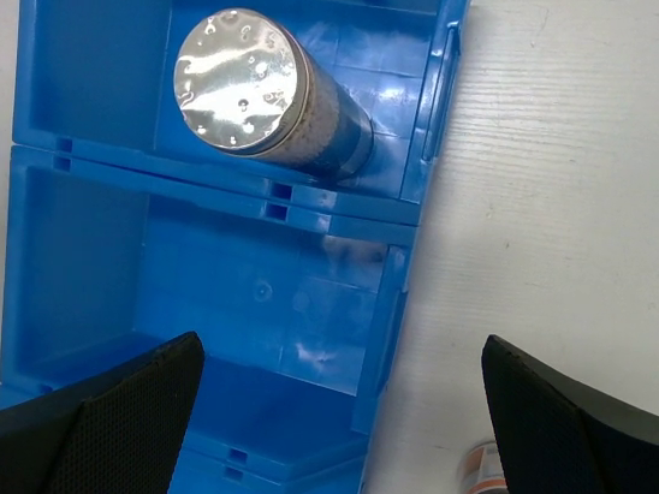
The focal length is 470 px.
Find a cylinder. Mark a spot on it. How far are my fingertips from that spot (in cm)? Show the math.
Where the fingertips would meet: at (341, 344), depth ~ 14.9 cm
Cylinder: at (255, 95), depth ~ 19.3 cm
Forward = object depth - fingertip depth = 19.3 - 14.9 = 4.4 cm
Right of the fingertips ~ -3.7 cm
Down from the fingertips ~ -9.8 cm
Straight-line distance = sqrt(forward**2 + right**2 + down**2) = sqrt(4.4**2 + (-3.7)**2 + (-9.8)**2) = 11.4 cm
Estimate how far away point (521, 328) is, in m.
0.331
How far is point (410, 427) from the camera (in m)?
0.361
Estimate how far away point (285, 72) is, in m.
0.191
